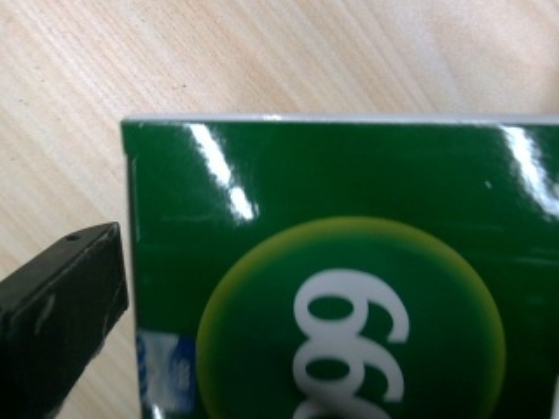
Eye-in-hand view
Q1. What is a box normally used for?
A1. Holding or packaging things.

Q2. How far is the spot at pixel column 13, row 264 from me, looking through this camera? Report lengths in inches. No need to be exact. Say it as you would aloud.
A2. six inches

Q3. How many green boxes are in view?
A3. There is one green box.

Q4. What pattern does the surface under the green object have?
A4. It has a light wood grain pattern with fine streaks.

